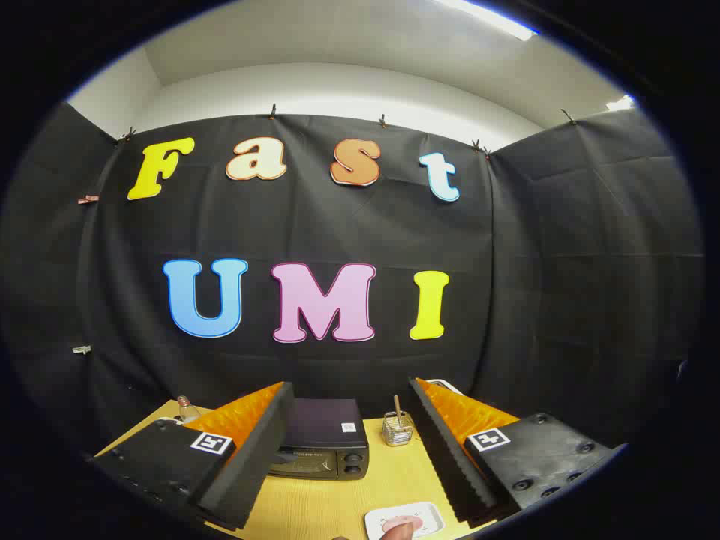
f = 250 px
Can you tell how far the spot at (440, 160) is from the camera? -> approximately 111.7 cm
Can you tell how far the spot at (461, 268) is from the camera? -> approximately 103.0 cm
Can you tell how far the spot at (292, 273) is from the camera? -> approximately 83.1 cm
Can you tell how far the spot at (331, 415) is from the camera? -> approximately 49.0 cm
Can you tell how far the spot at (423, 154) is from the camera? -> approximately 110.1 cm
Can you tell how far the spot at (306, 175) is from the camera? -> approximately 90.5 cm
